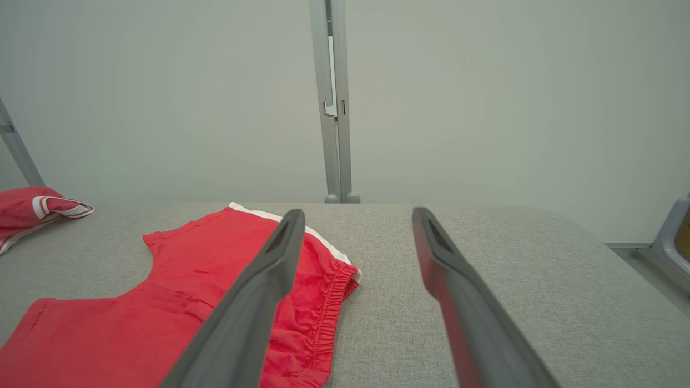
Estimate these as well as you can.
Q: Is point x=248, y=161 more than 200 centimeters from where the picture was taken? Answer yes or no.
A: no
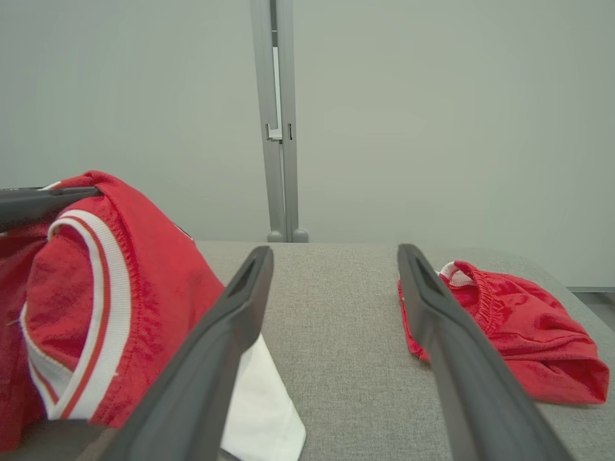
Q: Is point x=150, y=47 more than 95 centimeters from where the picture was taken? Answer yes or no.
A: no
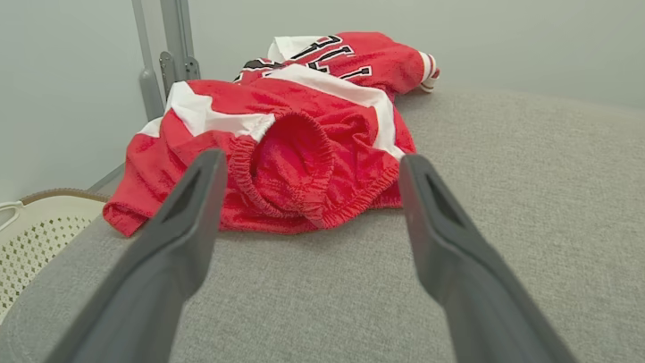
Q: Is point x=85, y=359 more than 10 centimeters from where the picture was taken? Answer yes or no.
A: no
